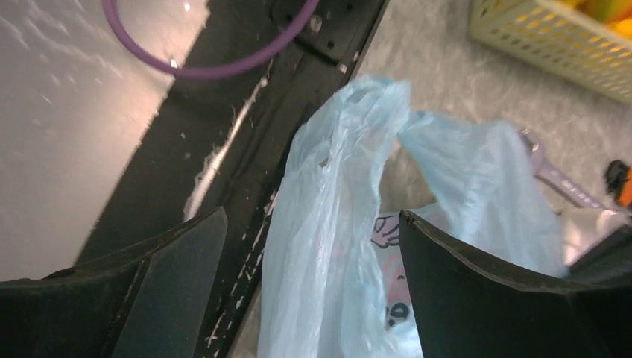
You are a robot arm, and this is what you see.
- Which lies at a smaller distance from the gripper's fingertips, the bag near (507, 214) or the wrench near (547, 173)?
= bag
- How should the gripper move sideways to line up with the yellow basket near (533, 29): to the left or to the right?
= right
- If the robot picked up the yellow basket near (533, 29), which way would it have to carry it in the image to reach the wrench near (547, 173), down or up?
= down
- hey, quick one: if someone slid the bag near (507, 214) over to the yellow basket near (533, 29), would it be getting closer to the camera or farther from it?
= farther
